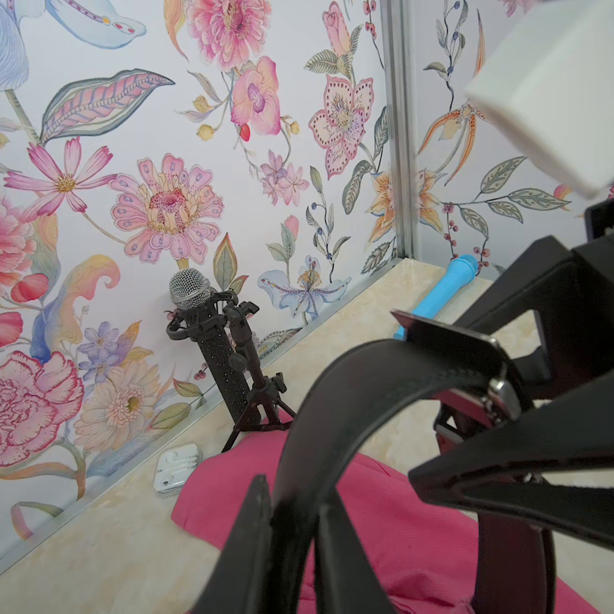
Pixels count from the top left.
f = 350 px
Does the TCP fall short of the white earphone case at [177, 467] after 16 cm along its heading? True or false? true
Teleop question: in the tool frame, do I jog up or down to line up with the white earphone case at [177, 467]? down
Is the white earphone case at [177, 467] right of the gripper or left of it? left
